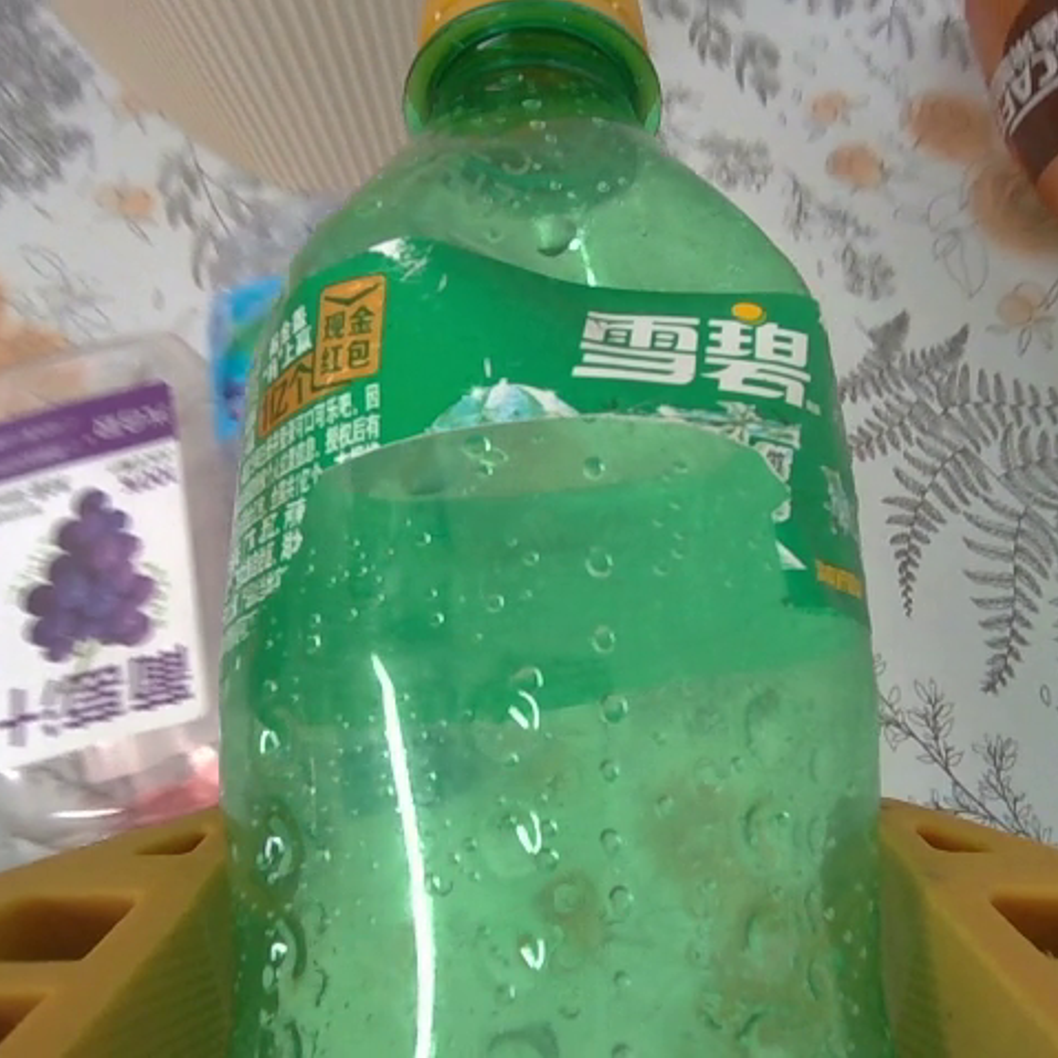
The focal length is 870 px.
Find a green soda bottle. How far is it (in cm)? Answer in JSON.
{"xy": [551, 716], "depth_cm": 5.9}
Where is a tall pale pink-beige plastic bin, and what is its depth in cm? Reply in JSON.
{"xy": [286, 85], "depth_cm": 25.7}
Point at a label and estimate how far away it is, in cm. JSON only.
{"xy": [85, 540], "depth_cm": 21.7}
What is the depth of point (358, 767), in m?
0.06
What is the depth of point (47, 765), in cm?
19.8
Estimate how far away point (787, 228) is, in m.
0.29
